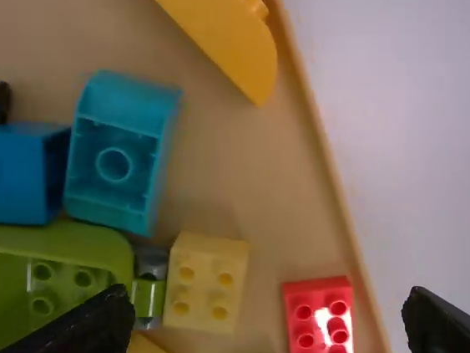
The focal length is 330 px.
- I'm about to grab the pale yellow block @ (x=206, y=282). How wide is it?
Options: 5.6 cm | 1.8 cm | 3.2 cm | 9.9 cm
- 3.2 cm
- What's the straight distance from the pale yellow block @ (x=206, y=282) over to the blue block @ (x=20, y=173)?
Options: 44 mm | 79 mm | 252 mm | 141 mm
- 79 mm
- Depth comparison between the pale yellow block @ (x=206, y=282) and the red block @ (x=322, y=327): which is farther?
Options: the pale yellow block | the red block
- the red block
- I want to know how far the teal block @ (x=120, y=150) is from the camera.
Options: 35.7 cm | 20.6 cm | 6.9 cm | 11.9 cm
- 11.9 cm
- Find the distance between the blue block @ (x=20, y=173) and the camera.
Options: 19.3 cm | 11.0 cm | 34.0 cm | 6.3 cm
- 11.0 cm
